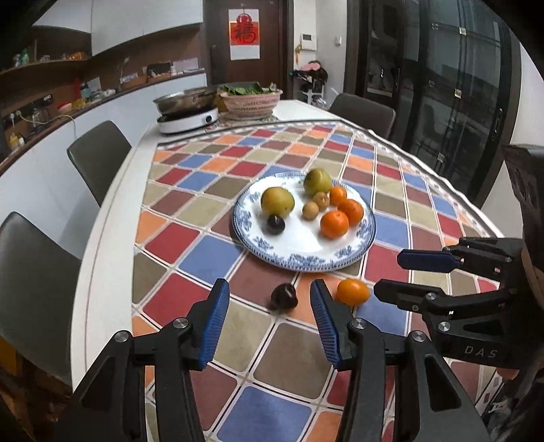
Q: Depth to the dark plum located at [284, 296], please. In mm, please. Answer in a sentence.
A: In camera coordinates, the dark plum located at [284, 296] has a depth of 202 mm.
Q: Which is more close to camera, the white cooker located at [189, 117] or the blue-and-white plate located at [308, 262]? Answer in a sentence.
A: From the camera's viewpoint, the closer of the white cooker located at [189, 117] and the blue-and-white plate located at [308, 262] is the blue-and-white plate.
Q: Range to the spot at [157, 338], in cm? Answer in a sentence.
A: From the lens, the spot at [157, 338] is about 6.5 cm away.
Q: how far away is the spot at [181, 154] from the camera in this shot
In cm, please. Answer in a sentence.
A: From the viewpoint of this photo, the spot at [181, 154] is 51.2 cm away.
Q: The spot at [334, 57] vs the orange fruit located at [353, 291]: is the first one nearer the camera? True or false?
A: False
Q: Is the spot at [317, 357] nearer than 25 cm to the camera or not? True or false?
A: True
